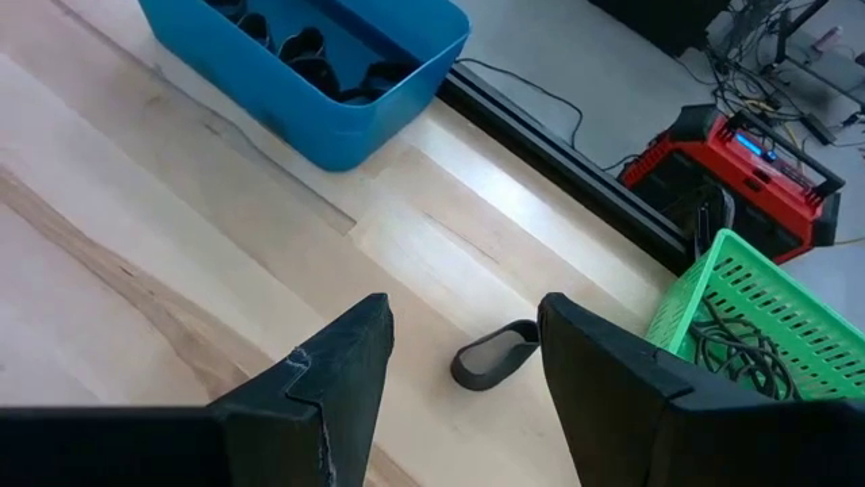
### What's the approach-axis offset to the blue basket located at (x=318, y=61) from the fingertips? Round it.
~20 centimeters

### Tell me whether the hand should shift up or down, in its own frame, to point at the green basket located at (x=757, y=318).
down

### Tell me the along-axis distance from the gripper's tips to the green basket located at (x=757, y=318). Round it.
~15 centimeters

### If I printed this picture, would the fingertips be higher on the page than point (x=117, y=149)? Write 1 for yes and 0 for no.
0

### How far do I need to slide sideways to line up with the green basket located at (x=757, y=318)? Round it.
20 centimeters right

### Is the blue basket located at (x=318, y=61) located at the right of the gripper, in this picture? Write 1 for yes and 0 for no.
0

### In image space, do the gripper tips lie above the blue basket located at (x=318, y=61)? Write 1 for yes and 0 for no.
0

